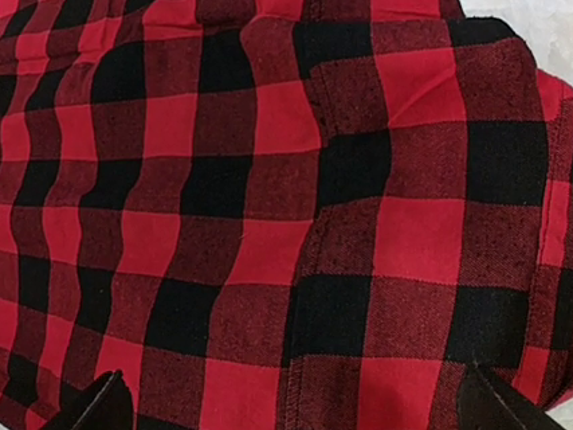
What's the along-axis gap between the gripper tips and the plaid cloth at column 226, row 163 in centimetres?
17.3
Which way must you shift to be aligned with the plaid cloth at column 226, row 163: left or right?
left
